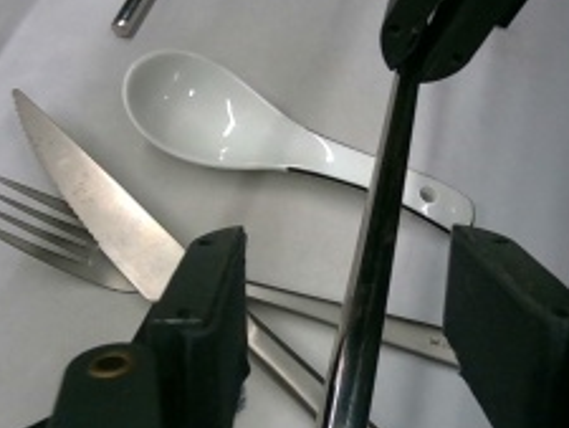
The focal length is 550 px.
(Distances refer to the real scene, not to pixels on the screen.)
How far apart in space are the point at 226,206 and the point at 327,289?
1.91 inches

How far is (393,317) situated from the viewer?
0.602ft

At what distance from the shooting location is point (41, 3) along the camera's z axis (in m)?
0.245

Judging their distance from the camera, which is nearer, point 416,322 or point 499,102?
point 416,322

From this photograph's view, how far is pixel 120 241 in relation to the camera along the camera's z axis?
0.617ft

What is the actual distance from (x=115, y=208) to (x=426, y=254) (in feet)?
0.363

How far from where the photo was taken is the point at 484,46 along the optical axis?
0.769ft

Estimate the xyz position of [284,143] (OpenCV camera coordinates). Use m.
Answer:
(0.000, -0.026, 0.202)

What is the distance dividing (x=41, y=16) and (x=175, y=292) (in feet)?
0.683

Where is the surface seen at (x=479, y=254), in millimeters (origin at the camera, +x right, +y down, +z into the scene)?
(32, 7, 88)

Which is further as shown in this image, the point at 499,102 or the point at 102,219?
the point at 499,102

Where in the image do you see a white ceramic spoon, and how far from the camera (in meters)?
(198, 117), 0.204 meters

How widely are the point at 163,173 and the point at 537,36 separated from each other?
170 millimetres

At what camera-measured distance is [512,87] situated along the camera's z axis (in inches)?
8.88

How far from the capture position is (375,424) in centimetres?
17.3

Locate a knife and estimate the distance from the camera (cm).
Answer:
[97, 214], 19.1 cm

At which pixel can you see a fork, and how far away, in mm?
(39,224), 203 mm

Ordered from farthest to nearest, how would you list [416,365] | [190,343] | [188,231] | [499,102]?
[499,102]
[188,231]
[416,365]
[190,343]

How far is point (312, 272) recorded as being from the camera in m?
0.194

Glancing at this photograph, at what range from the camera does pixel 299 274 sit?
0.635ft
